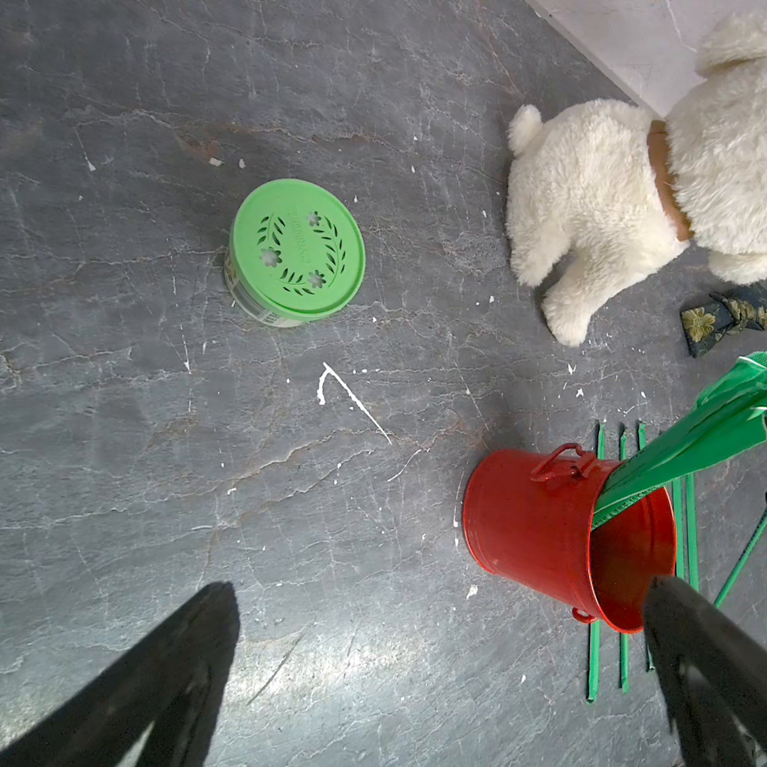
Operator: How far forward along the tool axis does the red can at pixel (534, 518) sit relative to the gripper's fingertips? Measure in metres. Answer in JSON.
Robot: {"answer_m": 0.136}
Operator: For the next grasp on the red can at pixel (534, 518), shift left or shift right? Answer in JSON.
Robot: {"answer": "right"}
